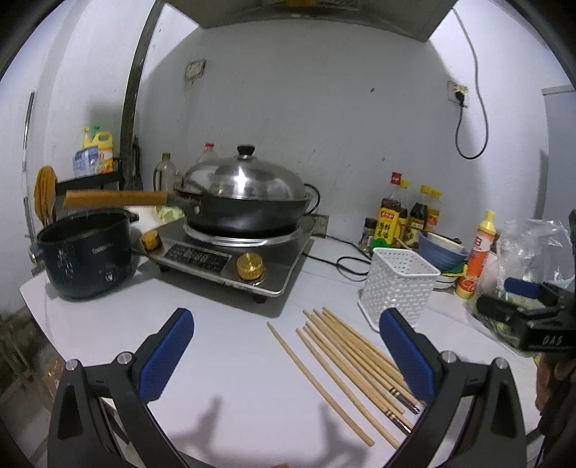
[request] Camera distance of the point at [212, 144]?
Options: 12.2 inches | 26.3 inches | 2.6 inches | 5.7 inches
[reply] 26.3 inches
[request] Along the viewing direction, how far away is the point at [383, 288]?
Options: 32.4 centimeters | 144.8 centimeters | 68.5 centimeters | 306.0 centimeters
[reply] 32.4 centimeters
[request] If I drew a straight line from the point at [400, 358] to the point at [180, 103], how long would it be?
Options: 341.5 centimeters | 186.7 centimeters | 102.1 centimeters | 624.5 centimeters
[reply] 102.1 centimeters
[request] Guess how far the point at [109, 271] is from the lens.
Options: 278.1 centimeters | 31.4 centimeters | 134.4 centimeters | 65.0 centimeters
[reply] 31.4 centimeters
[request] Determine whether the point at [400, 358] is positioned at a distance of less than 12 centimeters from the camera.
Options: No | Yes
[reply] Yes
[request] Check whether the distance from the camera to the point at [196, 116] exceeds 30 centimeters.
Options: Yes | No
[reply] Yes
